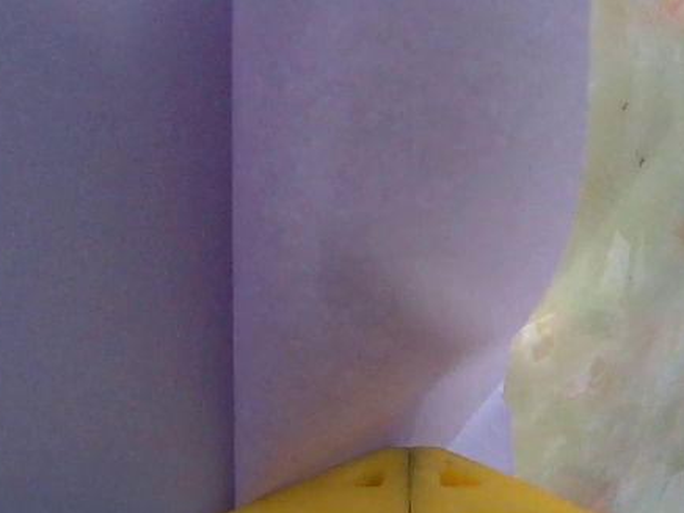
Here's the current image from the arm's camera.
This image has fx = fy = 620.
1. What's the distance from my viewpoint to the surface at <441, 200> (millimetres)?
approximately 77 millimetres
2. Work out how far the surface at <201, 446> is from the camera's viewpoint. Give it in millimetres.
approximately 72 millimetres
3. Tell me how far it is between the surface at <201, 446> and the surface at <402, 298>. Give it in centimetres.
approximately 2.9 centimetres
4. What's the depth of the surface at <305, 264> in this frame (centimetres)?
approximately 7.0 centimetres
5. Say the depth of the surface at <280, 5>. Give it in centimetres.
approximately 6.1 centimetres
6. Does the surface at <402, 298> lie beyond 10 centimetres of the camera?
no
